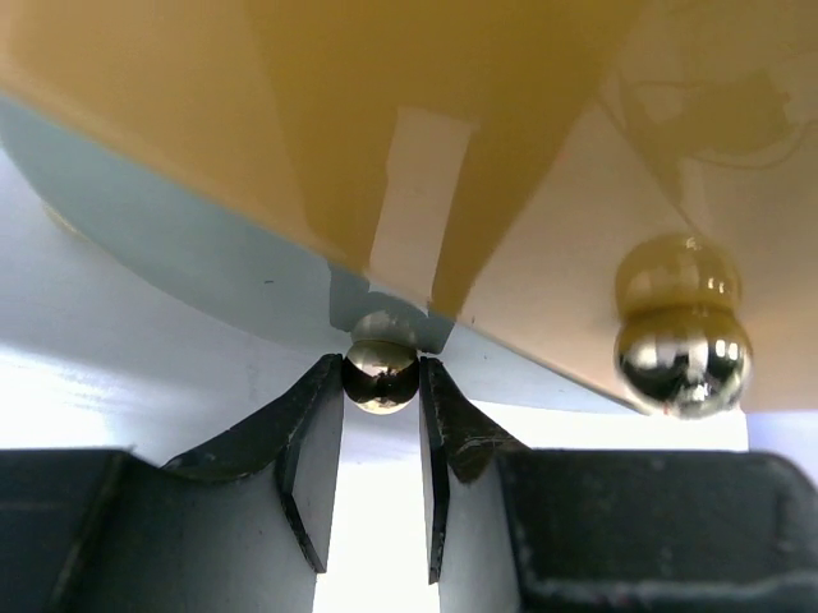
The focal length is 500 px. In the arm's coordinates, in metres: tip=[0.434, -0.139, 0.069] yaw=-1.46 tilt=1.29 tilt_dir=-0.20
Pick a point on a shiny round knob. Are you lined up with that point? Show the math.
Shiny round knob: pixel (381, 370)
Going straight down, the gripper lands at: (381, 367)
Gap right in the image ≈ -0.009 m
Gap up in the image ≈ -0.004 m
Image right, in the arm's axes = (cos(yaw), sin(yaw)) = (cos(-1.46), sin(-1.46)) = (0.111, -0.994)
Image up, in the arm's axes = (-sin(yaw), cos(yaw)) = (0.994, 0.111)
Move = gap right * image right + gap up * image up = -0.009 * (0.111, -0.994) + (-0.004) * (0.994, 0.111) = (-0.005, 0.009) m
New position = tip + move = (0.434, -0.139) + (-0.005, 0.009) = (0.429, -0.130) m
Distance to move = sqrt((-0.005)^2 + 0.009^2) = 0.010 m
Lined up (within 0.02 m)? 0.010 < 0.02, so yes
